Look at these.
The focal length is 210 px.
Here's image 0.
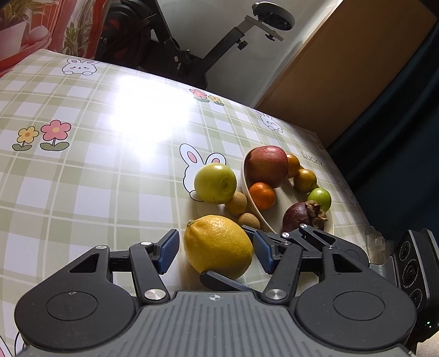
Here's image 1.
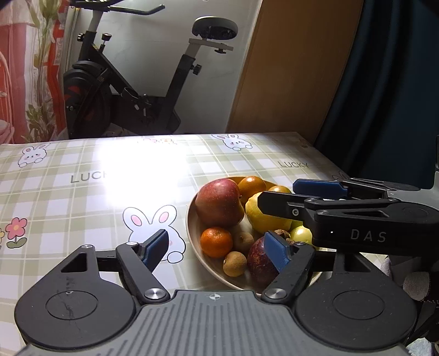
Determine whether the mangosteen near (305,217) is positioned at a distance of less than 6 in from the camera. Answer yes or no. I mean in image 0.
No
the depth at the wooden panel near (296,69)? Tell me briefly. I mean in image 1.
20.6 in, roughly.
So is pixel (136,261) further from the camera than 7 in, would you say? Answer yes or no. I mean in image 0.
No
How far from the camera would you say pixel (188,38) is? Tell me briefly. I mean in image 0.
Looks like 40.9 in.
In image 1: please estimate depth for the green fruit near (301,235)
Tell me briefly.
It's 8.9 in away.
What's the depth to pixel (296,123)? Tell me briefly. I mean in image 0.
Pixel (296,123) sits about 27.3 in away.
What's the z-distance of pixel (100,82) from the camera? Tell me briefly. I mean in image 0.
Estimated at 11.0 in.
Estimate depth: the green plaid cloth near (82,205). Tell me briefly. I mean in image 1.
Close to 9.6 in.
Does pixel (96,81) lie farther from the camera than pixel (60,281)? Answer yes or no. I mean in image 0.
Yes
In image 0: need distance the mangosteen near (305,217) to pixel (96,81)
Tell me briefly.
It's about 15.1 in.
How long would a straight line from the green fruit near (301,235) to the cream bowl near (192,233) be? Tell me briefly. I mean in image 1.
Estimated: 5.1 in.
